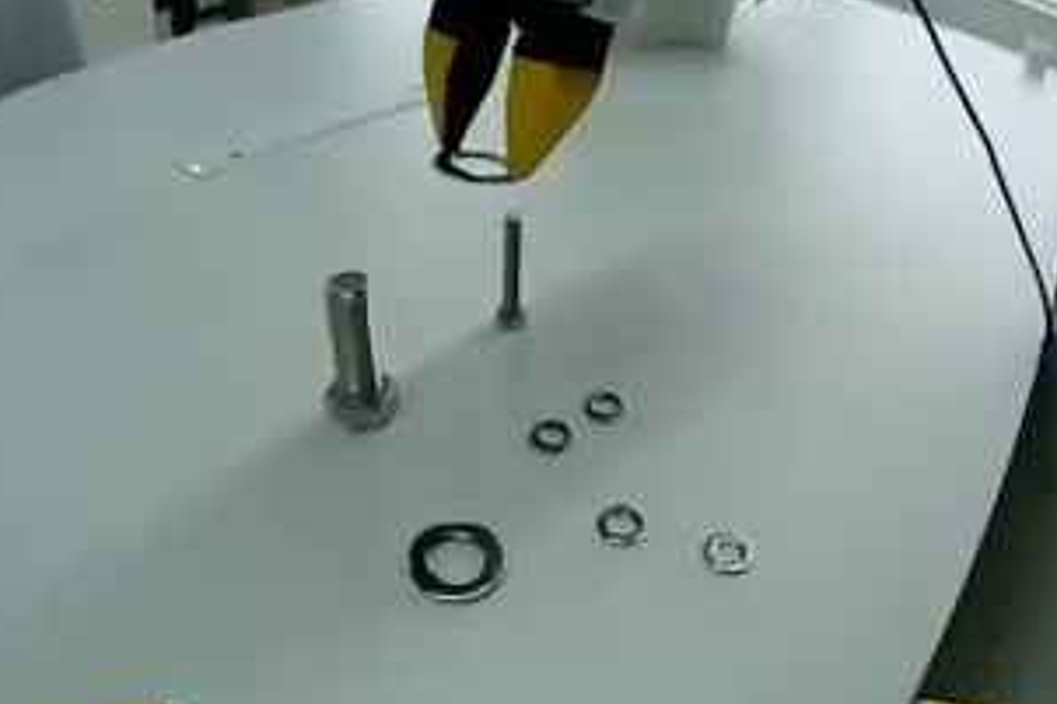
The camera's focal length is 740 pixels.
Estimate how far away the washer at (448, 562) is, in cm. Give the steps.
Actual span ≈ 3.5 cm
Edge pixels: (411, 562), (505, 562)
Span in the image = 505 - 411 = 94 px
Distance from the camera = focal length * actual span / span in the image = 740 * 3.5 / 94 = 27.6 cm
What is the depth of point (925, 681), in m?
0.23
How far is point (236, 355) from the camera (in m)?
0.35
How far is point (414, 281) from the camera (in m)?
0.41
